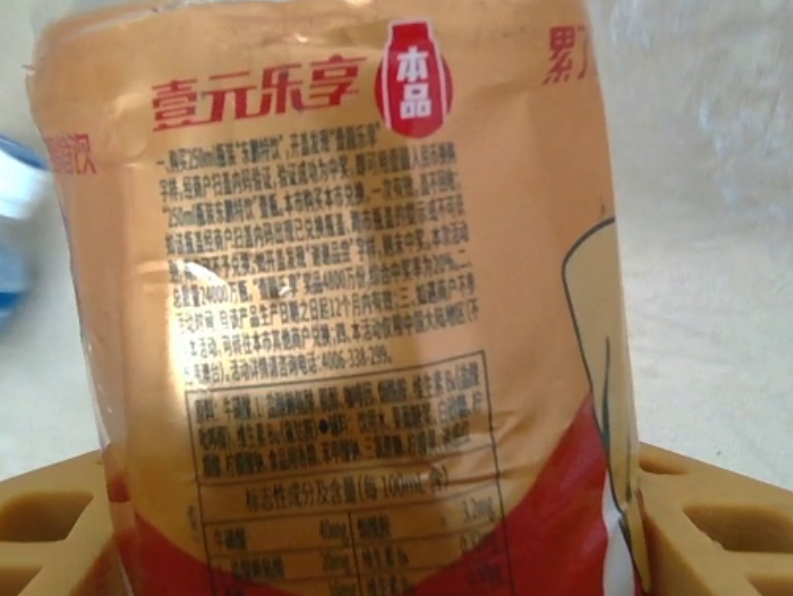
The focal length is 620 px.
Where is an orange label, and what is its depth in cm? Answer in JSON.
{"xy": [335, 195], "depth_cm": 6.0}
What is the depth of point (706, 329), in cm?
21.6
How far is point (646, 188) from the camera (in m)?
0.225
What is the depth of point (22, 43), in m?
0.275
